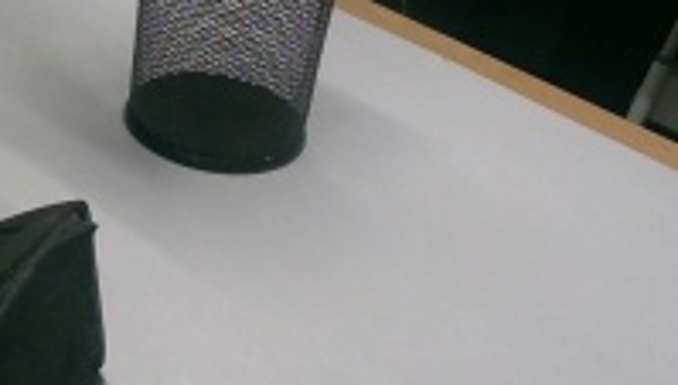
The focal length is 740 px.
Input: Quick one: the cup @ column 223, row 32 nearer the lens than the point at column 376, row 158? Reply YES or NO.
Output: YES
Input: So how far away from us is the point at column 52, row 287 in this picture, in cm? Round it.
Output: 8 cm
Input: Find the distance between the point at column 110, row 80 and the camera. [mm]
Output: 361 mm
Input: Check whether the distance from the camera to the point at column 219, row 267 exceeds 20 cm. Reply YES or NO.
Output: YES
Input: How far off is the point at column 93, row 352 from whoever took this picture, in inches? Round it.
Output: 4 in
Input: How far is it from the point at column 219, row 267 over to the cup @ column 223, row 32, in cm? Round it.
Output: 9 cm
